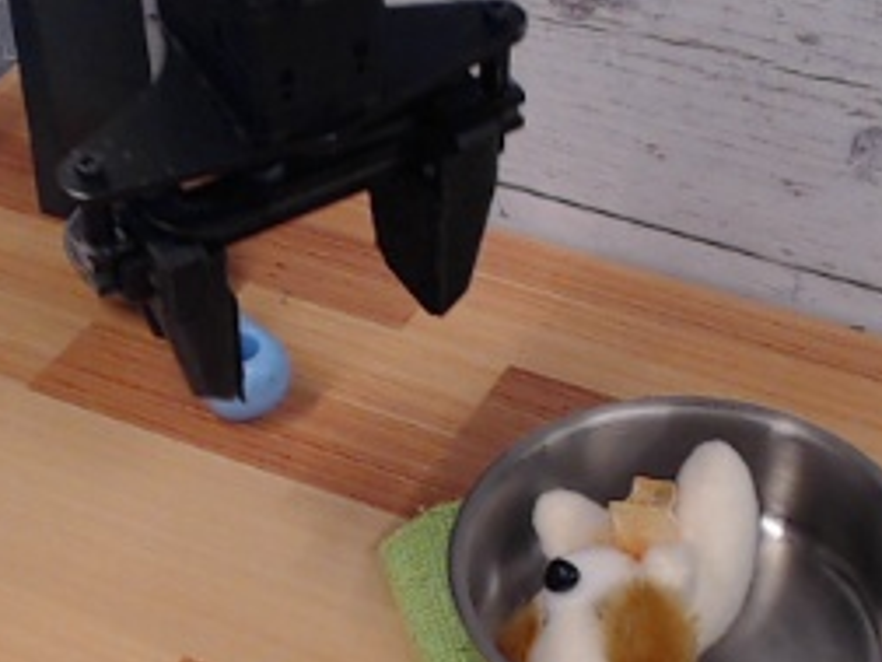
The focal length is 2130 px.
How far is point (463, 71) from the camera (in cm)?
43.9
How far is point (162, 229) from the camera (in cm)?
41.4
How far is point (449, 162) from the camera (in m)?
0.435
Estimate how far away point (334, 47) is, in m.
0.399
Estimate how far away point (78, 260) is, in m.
0.422
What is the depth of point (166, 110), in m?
0.414
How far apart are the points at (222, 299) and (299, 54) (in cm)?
5.5
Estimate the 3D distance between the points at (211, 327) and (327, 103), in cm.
5.3
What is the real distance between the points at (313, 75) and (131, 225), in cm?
4.8
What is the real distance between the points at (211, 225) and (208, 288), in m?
0.013
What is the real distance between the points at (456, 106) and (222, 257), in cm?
6.0
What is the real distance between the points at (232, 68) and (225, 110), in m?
0.012
